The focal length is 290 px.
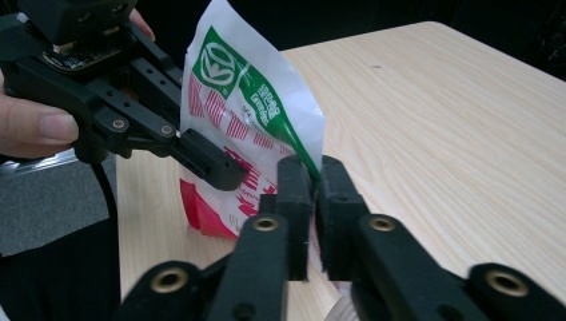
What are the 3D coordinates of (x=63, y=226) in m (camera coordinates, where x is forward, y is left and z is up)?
(0.971, 0.739, -0.221)

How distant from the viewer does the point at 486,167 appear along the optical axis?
0.983 feet

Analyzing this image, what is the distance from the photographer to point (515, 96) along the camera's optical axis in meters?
0.385

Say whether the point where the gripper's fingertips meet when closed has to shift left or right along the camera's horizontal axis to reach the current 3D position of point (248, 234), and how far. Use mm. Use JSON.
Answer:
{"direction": "left", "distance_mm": 17}

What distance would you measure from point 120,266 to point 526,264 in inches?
12.84

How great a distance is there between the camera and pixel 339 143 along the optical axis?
32.8cm

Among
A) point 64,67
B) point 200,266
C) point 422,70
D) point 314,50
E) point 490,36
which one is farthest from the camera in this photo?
point 490,36

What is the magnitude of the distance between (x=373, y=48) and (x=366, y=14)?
3.547 feet

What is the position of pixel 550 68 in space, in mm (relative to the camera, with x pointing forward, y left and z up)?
(1462, -1363, 468)

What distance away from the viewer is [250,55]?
0.095 meters

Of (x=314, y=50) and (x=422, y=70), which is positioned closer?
(x=422, y=70)

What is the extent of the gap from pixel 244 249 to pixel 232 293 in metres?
0.012

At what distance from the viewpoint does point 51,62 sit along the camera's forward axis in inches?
5.29

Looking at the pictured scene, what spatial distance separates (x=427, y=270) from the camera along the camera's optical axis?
54 millimetres

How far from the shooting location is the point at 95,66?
146 mm

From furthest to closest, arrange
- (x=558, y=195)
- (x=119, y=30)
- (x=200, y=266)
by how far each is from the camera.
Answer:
(x=558, y=195)
(x=200, y=266)
(x=119, y=30)

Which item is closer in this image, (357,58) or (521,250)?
(521,250)

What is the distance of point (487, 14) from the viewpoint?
48.90 inches

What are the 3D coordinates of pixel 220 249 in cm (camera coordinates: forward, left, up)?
(24.3, 5.1, -7.4)

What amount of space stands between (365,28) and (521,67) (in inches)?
45.15

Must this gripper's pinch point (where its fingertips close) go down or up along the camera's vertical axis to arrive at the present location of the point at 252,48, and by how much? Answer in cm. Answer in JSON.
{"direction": "up", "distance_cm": 4.5}

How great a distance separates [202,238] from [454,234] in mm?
218

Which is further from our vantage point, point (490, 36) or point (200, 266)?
point (490, 36)

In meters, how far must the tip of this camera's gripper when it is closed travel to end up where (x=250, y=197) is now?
0.060

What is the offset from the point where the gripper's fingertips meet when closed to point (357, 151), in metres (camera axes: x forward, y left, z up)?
(0.206, -0.074, 0.019)

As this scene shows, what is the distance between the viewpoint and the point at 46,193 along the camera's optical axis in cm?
106.2

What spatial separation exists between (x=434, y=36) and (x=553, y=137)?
0.272 metres
